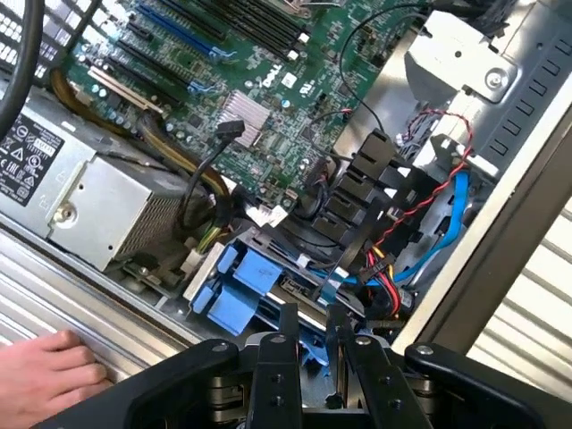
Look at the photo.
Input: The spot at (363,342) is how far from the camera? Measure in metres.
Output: approximately 0.110 metres
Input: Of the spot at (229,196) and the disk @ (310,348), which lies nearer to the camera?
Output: the disk @ (310,348)
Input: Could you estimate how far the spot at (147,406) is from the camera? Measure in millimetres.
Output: approximately 79 millimetres
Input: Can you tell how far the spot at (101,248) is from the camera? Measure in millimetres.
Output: approximately 227 millimetres
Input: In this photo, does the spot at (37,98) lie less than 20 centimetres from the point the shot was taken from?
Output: no
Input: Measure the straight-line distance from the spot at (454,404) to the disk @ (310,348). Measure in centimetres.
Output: approximately 17.1 centimetres
